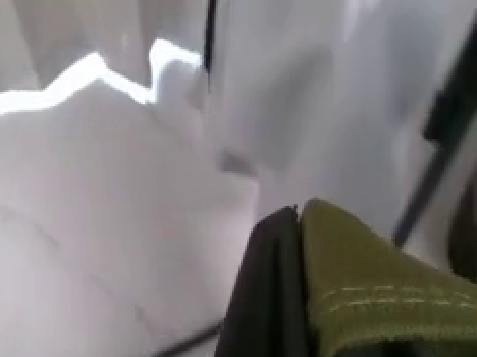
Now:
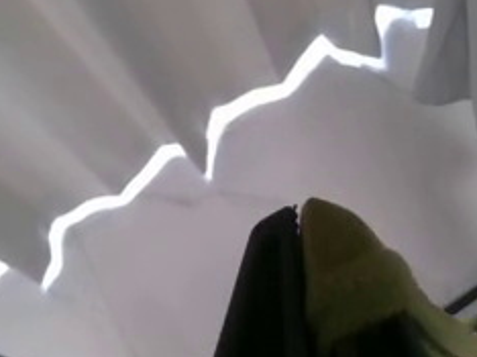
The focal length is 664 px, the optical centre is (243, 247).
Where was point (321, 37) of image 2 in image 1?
[94, 55]
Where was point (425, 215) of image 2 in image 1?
[163, 254]
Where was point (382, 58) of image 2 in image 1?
[152, 91]
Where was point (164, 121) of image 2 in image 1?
out of view
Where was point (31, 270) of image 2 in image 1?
out of view
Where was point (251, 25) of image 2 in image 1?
[14, 18]
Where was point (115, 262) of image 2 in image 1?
out of view
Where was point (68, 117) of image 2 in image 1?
out of view
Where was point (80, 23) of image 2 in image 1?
out of view
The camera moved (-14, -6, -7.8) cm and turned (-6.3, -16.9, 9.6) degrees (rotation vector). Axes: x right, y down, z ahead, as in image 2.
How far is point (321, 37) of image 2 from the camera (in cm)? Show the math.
Same point in image 1: (94, 55)
Lens distortion: small
Without the rotation = (94, 55) rotated by (6.3, 16.9, -9.6) degrees = (254, -8)
Parallax in x = 254 − 321 = -67 px
Pixels from centre = 254 − 243 = 11 px
Depth = (focal length × move right − pixels from centre × move ahead) / parallax = (664 × (-14) − 11 × (-7.8)) / (-67) = (-9296 − (-85.8)) / (-67) = -9210.2 / (-67) = 137.5 cm
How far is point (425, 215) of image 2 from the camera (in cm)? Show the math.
Same point in image 1: (163, 254)
Lens distortion: small
Without the rotation = (163, 254) rotated by (6.3, 16.9, -9.6) degrees = (356, 177)
Parallax in x = 356 − 425 = -69 px
Pixels from centre = 356 − 243 = 113 px
Depth = (focal length × move right − pixels from centre × move ahead) / parallax = (664 × (-14) − 113 × (-7.8)) / (-69) = (-9296 − (-881.4)) / (-69) = -8414.6 / (-69) = 122.0 cm
